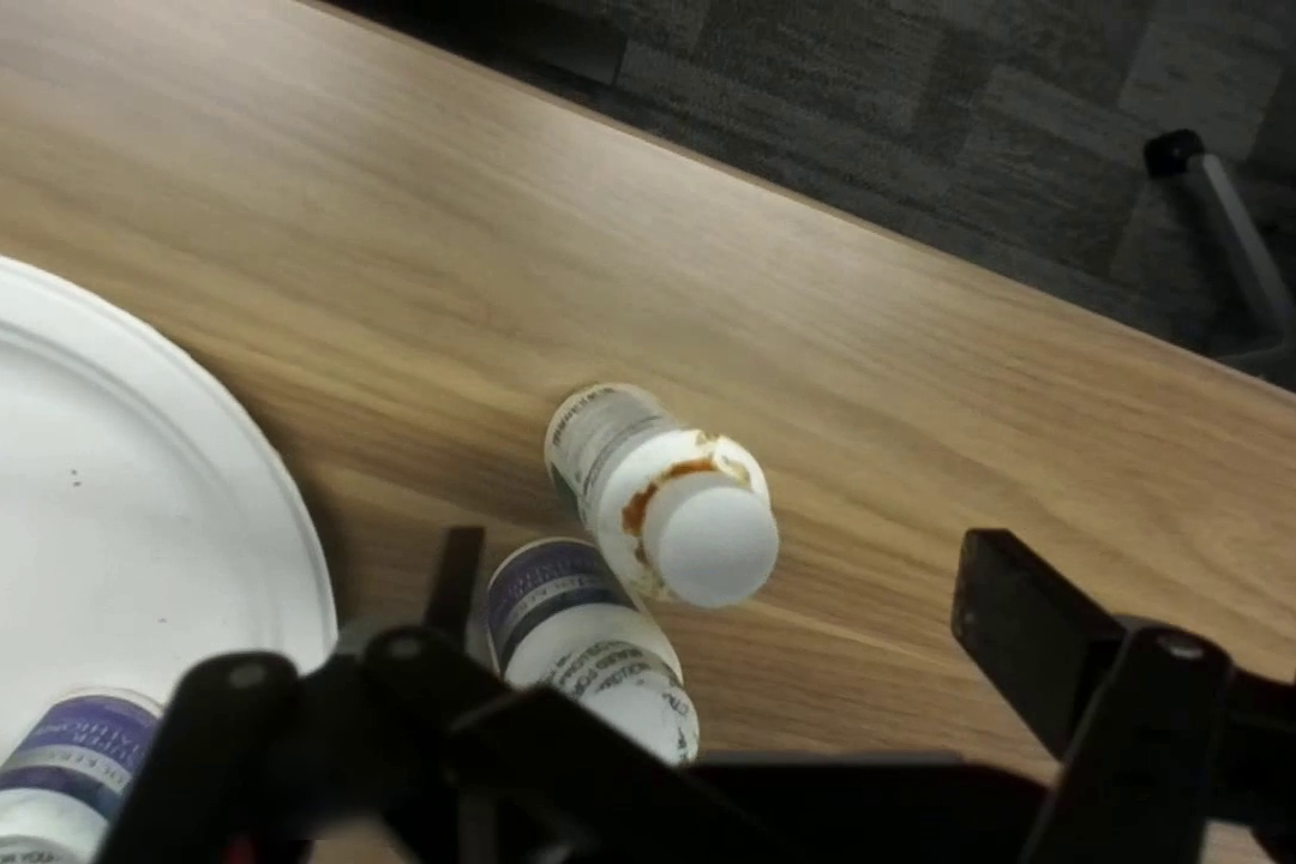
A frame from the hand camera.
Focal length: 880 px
**Which of the two, the bottle at (659, 484) or the white plate at (52, 532), is further from the camera?**
The white plate.

**Report the point-to-point distance between the bottle at (659, 484) and the white plate at (52, 532). Round it. Say it as you would aloud.**
Seventeen centimetres.

**how wide would u say the bottle at (659, 484) is
Round it. Say it as you would aloud.**
Four centimetres.

